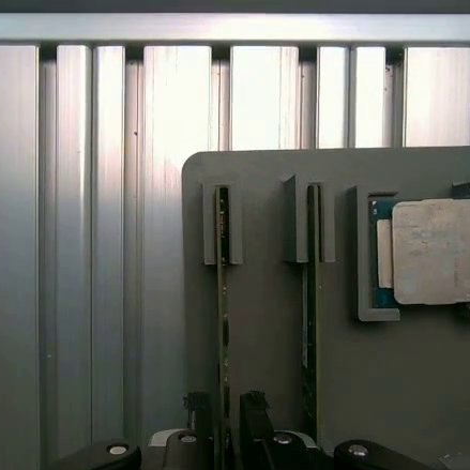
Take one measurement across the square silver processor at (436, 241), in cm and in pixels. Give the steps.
True size ~ 4.3 cm
Opposite edges: (436, 199), (436, 304)
Apparent size = 304 - 199 = 105 px
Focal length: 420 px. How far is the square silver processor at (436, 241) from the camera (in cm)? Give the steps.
Distance from the camera = focal length * true size / apparent size = 420 * 4.3 / 105 = 17.2 cm
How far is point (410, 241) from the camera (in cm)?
17.2
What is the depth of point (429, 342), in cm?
18.6
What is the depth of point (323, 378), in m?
0.188
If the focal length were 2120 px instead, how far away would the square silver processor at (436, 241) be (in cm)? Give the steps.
Distance from the camera = focal length * true size / apparent size = 2120 * 4.3 / 105 = 86.8 cm
